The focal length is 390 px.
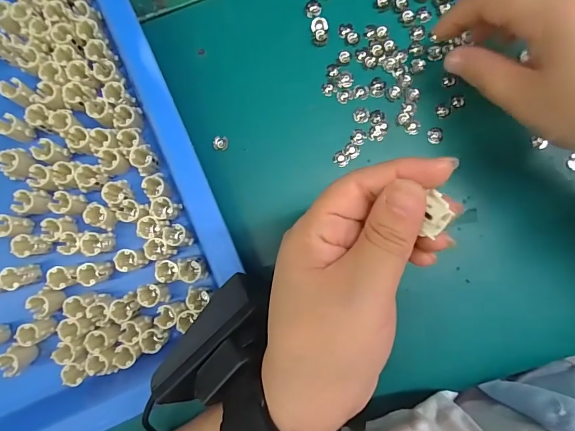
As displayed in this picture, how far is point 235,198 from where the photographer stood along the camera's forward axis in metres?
0.265

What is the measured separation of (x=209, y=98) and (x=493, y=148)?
197mm

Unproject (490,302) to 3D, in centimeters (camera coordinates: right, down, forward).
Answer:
(14.3, 6.1, 27.5)

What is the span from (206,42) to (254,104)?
0.056 meters

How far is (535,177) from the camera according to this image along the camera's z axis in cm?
26.3

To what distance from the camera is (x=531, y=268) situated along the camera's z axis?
27.1cm

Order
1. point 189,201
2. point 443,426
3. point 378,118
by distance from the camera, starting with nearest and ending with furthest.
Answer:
1. point 443,426
2. point 189,201
3. point 378,118

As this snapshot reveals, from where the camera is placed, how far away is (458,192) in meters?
0.268

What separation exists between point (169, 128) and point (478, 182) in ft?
0.681

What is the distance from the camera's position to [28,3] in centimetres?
25.8

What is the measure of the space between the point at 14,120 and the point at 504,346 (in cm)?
35.8

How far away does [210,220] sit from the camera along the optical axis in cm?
22.7

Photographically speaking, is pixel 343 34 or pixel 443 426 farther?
pixel 343 34

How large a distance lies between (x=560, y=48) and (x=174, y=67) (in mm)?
225

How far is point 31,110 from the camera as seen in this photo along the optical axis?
0.245m

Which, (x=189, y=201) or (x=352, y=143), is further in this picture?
(x=352, y=143)

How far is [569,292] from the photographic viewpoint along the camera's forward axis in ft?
0.865

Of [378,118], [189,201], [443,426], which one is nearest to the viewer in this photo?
[443,426]

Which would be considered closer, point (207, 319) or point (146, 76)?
point (207, 319)

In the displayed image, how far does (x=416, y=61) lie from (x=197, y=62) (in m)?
0.151

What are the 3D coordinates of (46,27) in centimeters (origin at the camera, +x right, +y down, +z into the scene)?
(-15.9, -12.4, 25.4)

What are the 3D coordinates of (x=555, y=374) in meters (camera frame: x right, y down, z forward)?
(0.166, 0.099, 0.242)

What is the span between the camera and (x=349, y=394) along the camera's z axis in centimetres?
15.8
